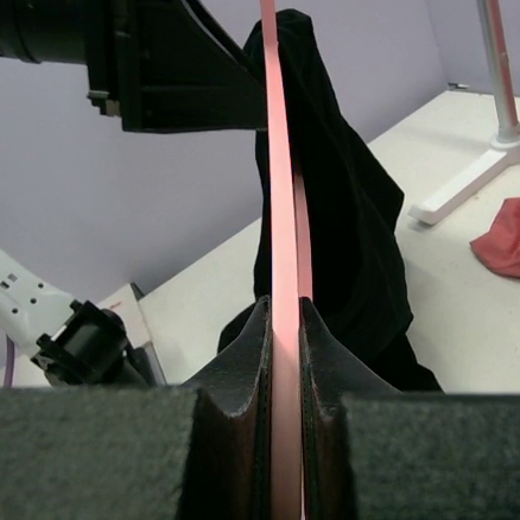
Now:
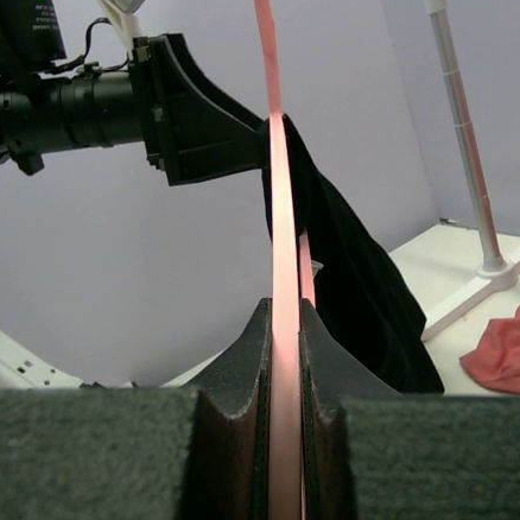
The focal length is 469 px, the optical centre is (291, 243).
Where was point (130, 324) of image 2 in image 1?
[118, 226]
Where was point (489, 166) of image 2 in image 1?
[508, 16]
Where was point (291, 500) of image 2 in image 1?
on the gripper
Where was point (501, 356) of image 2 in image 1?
[516, 239]
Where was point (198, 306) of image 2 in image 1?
[189, 201]
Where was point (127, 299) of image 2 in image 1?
[111, 200]
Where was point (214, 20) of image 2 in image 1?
out of view
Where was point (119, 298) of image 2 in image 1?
[102, 200]
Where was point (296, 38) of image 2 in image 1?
out of view
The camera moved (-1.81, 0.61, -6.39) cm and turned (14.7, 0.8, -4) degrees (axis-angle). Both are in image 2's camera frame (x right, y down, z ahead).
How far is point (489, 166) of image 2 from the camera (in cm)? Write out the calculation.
Match in image 1: (508, 16)
Lens distortion: small
Corrected for the turn = (508, 16) rotated by (-14.7, -0.8, 4) degrees = (493, 165)
Parallax in x = 493 − 489 = 4 px, too small to triangulate
Estimated depth ≈ 88.8 cm
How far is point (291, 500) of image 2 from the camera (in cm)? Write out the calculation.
Match in image 1: it moves with the camera, so can't triangulate
Estimated depth ≈ 9.0 cm
